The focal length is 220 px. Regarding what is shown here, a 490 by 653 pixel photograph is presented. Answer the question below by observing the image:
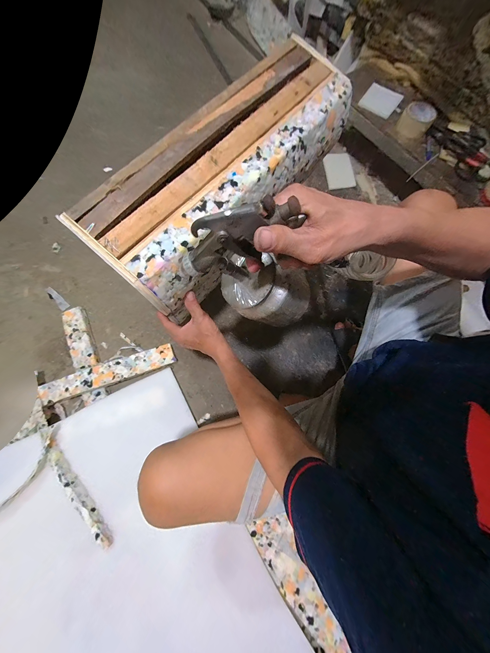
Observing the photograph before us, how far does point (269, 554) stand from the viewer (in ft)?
1.682

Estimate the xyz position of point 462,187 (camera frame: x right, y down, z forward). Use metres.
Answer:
(0.673, -0.431, 0.690)

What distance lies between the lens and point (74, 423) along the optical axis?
0.583m

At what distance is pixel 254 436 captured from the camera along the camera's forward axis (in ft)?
1.080

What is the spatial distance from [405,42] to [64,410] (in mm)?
1614

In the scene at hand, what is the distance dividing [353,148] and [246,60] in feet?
2.660

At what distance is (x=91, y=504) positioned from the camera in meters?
0.492

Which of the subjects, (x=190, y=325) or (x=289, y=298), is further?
(x=190, y=325)

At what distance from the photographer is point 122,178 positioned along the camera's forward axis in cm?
31.5

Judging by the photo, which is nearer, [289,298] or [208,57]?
[289,298]

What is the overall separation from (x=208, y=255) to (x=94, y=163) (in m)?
1.115

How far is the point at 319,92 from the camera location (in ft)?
1.257

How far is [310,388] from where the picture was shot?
2.267 feet

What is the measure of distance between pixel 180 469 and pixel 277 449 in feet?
0.446

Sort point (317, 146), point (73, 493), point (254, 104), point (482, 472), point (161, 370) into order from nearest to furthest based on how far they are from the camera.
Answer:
point (482, 472)
point (254, 104)
point (317, 146)
point (73, 493)
point (161, 370)

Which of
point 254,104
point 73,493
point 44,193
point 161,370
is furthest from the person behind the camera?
point 44,193

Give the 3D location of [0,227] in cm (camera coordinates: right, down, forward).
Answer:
(-94.6, -38.4, 86.4)

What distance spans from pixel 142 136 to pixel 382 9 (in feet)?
3.097

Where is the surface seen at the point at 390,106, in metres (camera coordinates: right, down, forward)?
(0.525, -0.796, 0.805)

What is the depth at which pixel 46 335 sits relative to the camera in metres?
0.747

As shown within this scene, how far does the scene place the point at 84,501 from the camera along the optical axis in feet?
1.619

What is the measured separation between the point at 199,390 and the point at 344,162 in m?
1.052

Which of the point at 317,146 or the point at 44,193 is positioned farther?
the point at 44,193
